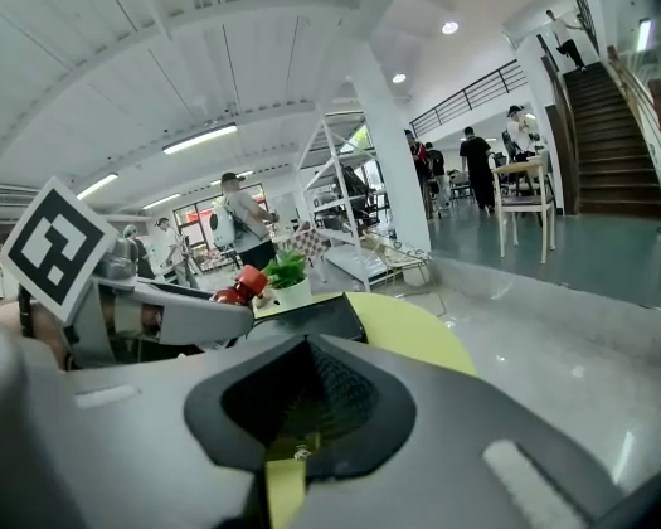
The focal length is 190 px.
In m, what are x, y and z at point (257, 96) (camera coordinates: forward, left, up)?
(1.939, 0.978, 2.352)

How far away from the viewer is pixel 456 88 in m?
3.77

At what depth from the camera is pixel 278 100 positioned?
2.19 m

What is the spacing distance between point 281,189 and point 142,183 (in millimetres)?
3577

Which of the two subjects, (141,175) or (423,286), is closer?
(423,286)

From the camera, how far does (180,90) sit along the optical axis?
1.22m

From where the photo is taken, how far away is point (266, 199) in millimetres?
4818

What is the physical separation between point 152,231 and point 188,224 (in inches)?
47.12

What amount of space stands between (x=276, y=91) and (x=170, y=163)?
8.905 ft

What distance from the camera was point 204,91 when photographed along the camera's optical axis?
142.9 centimetres

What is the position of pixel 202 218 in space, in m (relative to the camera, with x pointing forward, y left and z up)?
(4.433, 3.529, 1.211)

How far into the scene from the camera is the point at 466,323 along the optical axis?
1222mm

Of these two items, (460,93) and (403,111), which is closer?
(460,93)

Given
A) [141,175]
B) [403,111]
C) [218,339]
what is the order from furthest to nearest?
[403,111] → [141,175] → [218,339]

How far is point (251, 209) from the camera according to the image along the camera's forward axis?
1664 millimetres

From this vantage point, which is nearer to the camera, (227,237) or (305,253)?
(227,237)

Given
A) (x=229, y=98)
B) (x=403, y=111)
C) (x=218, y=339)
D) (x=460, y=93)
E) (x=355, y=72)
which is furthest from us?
(x=403, y=111)

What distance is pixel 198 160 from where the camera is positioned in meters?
3.21

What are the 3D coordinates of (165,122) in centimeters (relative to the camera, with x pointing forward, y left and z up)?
(161.7, 226.4, 193.1)

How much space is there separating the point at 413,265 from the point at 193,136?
10.081 feet

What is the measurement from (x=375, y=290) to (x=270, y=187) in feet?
13.84

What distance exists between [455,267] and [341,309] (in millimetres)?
1557

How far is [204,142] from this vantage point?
2.65m
